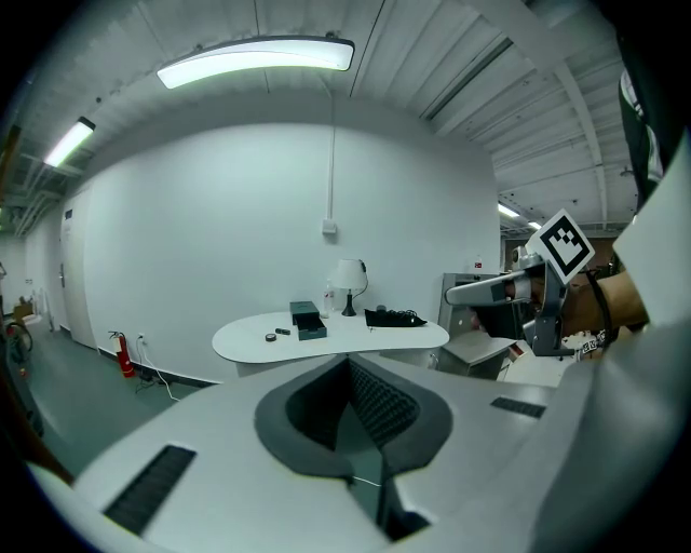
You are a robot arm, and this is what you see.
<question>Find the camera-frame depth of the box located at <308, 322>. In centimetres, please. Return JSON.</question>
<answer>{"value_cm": 81}</answer>
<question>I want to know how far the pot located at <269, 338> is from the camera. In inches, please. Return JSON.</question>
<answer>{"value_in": 26}</answer>
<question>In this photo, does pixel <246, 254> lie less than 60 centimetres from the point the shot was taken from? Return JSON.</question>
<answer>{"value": false}</answer>
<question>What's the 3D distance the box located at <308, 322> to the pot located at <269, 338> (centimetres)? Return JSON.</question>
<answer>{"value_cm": 21}</answer>
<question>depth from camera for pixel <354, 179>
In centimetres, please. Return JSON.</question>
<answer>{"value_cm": 109}</answer>
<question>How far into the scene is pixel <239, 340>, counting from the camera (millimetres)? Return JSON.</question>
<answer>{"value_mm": 633}</answer>
